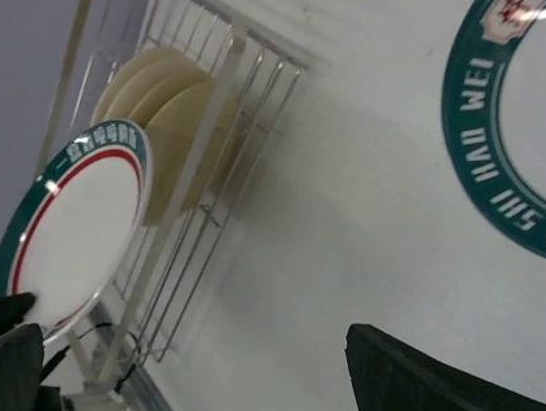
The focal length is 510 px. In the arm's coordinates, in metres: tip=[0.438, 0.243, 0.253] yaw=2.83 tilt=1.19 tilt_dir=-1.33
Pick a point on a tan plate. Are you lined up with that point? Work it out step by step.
Tan plate: pixel (145, 57)
Spot straight below the gripper: (536, 309)
Error right in the image ≈ -0.258 m
Error up in the image ≈ 0.223 m
Image right, in the arm's axes = (cos(yaw), sin(yaw)) = (cos(2.83), sin(2.83)) = (-0.952, 0.307)
Image up, in the arm's axes = (-sin(yaw), cos(yaw)) = (-0.307, -0.952)
Move = error right × image right + error up × image up = -0.258 × (-0.952, 0.307) + 0.223 × (-0.307, -0.952) = (0.177, -0.292) m
Goal = tip + move = (0.438, 0.243) + (0.177, -0.292) = (0.615, -0.049) m
Length of the move = √(0.177² + (-0.292)²) = 0.341 m
Lined up (within 0.02 m)? 0.341 ≥ 0.02, so no
